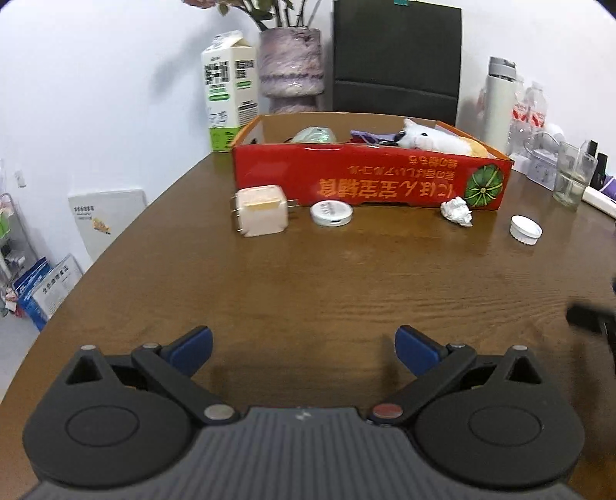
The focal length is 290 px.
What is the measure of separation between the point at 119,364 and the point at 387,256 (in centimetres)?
20.4

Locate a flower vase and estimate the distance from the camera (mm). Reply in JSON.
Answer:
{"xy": [290, 67], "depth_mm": 446}

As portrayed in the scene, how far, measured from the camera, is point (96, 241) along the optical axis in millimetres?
918

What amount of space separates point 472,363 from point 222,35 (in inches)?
22.14

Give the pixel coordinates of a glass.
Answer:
(571,175)

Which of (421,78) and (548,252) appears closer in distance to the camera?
(548,252)

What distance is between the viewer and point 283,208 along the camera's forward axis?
249mm

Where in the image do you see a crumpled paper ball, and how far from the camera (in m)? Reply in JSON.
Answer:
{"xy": [457, 210], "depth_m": 0.267}

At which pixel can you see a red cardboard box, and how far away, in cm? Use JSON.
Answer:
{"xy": [369, 181], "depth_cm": 28.0}

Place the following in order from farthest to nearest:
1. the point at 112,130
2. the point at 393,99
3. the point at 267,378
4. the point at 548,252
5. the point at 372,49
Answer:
1. the point at 112,130
2. the point at 393,99
3. the point at 372,49
4. the point at 548,252
5. the point at 267,378

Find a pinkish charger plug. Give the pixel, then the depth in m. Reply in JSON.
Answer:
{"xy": [261, 210], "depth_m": 0.244}

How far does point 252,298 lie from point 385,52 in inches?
19.77

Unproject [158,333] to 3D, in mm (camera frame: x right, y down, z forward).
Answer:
(-97, 50, 168)

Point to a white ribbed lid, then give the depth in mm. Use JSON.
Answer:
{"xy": [525, 230], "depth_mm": 241}

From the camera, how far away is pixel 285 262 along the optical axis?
0.226 metres

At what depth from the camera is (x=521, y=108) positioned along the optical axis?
1.520 feet

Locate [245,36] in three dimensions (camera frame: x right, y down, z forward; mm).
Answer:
(-135, -504, 505)

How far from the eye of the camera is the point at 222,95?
423 mm

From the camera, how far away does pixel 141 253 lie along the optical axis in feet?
0.791

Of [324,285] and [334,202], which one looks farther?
[334,202]

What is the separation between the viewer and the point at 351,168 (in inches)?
10.69

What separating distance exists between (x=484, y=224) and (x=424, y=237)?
0.093 meters

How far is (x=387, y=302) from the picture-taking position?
0.622 ft
